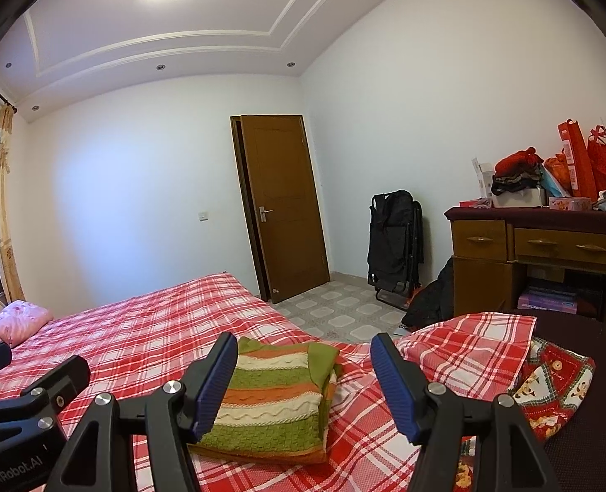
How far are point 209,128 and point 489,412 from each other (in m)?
2.90

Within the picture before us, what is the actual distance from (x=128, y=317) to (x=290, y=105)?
9.565 feet

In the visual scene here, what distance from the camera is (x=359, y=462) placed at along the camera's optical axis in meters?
0.20

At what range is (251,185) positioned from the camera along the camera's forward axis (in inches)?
100.42

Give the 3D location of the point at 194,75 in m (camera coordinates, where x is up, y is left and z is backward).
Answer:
(2.007, 1.234, -2.260)

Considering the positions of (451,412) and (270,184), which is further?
(270,184)

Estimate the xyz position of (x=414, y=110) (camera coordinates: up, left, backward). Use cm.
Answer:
(105.2, -83.1, -161.3)

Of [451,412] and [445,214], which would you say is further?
[445,214]

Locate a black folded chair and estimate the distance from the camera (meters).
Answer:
(395,245), 1.900 meters

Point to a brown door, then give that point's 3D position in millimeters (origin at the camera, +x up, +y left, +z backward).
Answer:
(283, 204), at (456, 206, -2754)

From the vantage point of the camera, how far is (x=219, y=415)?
0.965ft

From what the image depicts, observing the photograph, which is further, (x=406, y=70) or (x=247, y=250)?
(x=247, y=250)

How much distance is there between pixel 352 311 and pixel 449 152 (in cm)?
148.7

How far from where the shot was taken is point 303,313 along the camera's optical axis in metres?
2.28

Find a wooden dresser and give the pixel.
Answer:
(540, 253)

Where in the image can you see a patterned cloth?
(549, 382)

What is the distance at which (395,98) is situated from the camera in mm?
1730

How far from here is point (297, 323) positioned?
2.08 meters

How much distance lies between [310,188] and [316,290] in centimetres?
119.0

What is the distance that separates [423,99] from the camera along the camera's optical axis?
150.0cm

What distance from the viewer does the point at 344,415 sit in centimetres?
30.7
